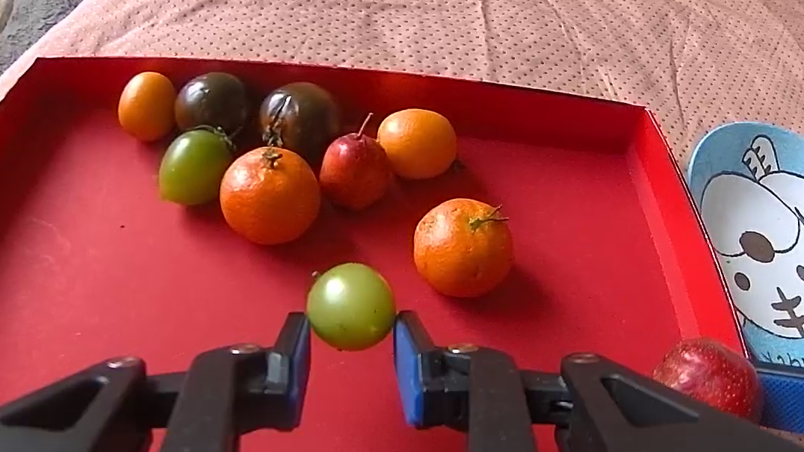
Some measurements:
(1) Should a centred tool travel away from or towards the right side of the frame to grab the big orange at (270, 197)?
(A) away from
(B) towards
Solution: A
(2) With x growing to the right, is centre_x minus the big orange at (270, 197)'s x greater than zero?
(A) yes
(B) no
Solution: A
